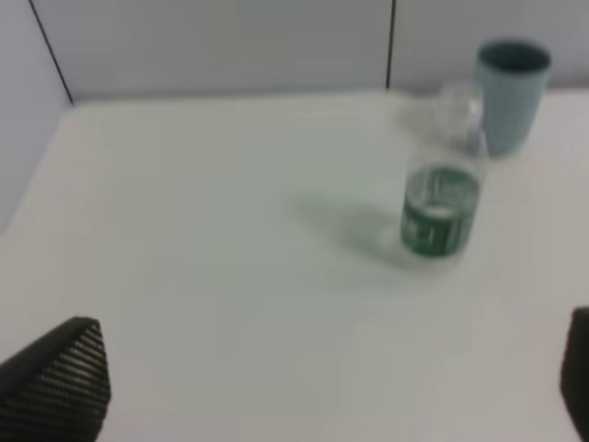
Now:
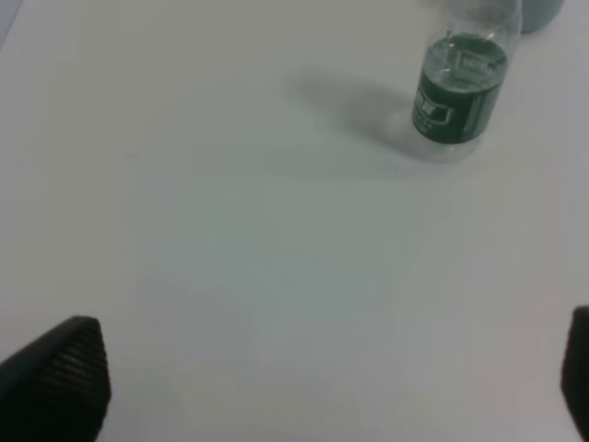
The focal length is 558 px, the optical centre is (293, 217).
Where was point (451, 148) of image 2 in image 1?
[437, 262]
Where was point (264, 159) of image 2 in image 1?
[268, 276]
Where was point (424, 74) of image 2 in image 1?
[408, 199]
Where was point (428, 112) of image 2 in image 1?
[413, 231]
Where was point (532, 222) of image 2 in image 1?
[516, 329]
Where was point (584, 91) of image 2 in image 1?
[554, 206]
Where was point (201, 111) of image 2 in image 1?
[209, 233]
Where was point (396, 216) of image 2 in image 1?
[391, 327]
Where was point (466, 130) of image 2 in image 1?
[449, 243]
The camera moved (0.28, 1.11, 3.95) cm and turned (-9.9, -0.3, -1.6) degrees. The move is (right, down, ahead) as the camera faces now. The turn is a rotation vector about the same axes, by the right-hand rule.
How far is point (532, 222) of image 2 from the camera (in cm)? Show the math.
Match in image 1: (516, 329)
Lens distortion: small
With the camera's turn undone = (516, 329) rotated by (9.9, 0.3, 1.6) degrees = (513, 237)
Shift in x = 513 - 532 = -19 px
Pixels from centre = 513 - 293 = 220 px
Depth = (focal length * move right - pixels from centre * move ahead) / shift = (558 * 0.28 - 220 * 3.95) / (-19) = (156.24 - 869) / (-19) = -712.76 / (-19) = 37.5 cm
